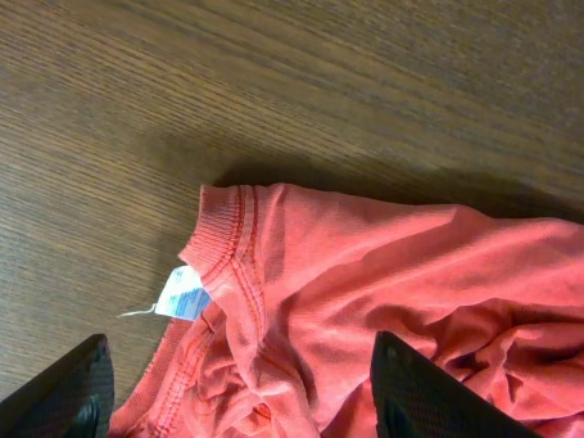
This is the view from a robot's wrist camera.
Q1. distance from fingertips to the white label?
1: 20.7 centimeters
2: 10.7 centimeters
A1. 2

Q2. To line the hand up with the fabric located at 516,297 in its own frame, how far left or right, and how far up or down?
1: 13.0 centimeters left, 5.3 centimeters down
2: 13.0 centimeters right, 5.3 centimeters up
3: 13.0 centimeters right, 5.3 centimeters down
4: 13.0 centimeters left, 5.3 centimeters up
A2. 3

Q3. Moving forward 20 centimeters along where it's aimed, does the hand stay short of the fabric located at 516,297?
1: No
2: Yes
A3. 1

